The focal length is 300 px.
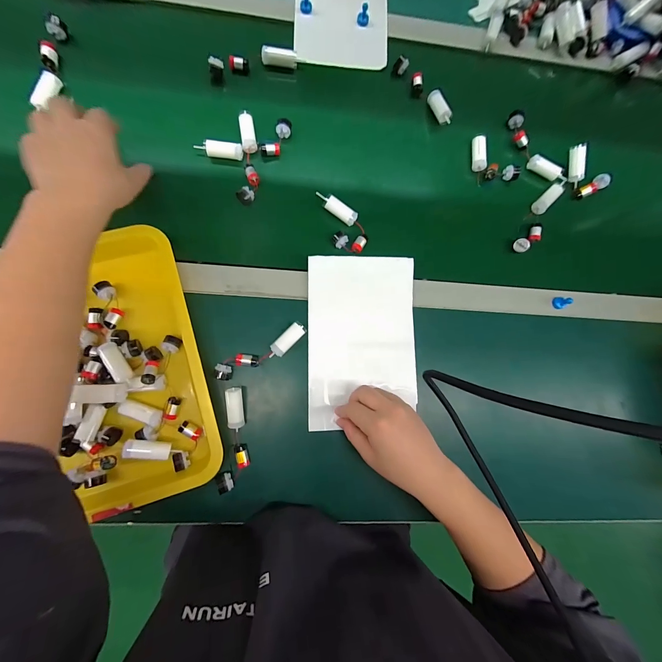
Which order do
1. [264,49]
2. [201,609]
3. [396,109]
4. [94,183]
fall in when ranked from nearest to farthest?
[201,609] → [94,183] → [264,49] → [396,109]

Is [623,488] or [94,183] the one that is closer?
[94,183]

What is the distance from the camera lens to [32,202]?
0.267 metres

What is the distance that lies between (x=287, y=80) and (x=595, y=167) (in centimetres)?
111.1

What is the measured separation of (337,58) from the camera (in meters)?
0.483

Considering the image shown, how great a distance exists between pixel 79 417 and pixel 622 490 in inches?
31.37

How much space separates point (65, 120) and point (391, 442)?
485mm

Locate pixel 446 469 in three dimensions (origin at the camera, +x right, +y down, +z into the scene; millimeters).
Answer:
(135, 161, 348)

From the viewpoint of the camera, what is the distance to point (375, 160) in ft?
1.735

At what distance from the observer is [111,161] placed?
32.6cm

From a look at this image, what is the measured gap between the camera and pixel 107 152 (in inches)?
12.74

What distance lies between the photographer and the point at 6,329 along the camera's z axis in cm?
22.5

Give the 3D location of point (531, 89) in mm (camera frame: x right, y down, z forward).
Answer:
(388, -469, 582)

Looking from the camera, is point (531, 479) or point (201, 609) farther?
point (531, 479)

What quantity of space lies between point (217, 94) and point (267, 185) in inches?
7.54

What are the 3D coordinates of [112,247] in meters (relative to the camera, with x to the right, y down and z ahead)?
(-0.276, -0.105, 0.379)

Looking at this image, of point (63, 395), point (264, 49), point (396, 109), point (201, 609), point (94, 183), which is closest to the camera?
point (201, 609)

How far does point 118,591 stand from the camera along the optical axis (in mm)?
532

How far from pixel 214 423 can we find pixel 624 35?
3.031 ft

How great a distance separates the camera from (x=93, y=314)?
15.13 inches

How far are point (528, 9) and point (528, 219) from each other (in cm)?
37.7

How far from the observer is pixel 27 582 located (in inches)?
7.02

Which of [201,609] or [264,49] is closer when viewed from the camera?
[201,609]
